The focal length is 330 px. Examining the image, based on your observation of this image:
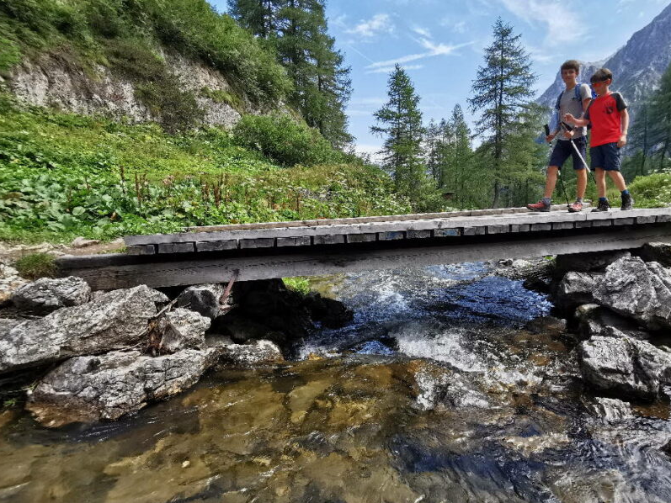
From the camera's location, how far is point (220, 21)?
2520 cm

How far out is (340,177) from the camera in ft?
63.6

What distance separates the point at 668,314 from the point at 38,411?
8.64 meters

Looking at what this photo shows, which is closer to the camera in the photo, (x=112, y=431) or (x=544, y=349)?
(x=112, y=431)

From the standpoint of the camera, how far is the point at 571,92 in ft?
21.5

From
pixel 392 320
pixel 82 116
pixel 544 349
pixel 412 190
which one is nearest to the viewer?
pixel 544 349

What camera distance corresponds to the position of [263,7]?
107 ft

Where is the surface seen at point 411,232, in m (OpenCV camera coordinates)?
(1.39, -0.32, 5.88)

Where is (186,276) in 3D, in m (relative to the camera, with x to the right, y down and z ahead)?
(-2.38, 0.44, 5.68)

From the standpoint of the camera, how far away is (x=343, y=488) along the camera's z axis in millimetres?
2814

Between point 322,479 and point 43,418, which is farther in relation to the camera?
point 43,418

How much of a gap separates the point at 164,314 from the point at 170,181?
7.69 metres

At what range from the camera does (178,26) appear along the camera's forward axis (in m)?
21.7

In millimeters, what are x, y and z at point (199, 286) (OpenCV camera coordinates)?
(-2234, 615, 5793)

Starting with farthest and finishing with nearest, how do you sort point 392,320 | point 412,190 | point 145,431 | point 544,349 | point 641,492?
point 412,190 → point 392,320 → point 544,349 → point 145,431 → point 641,492

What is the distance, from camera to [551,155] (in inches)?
284

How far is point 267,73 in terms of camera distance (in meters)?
26.1

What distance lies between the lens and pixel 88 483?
117 inches

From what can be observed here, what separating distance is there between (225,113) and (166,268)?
1957cm

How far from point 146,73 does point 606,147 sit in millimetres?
20650

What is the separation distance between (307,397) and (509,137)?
88.0 ft

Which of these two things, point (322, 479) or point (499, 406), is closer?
point (322, 479)

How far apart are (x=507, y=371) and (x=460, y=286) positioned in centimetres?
497
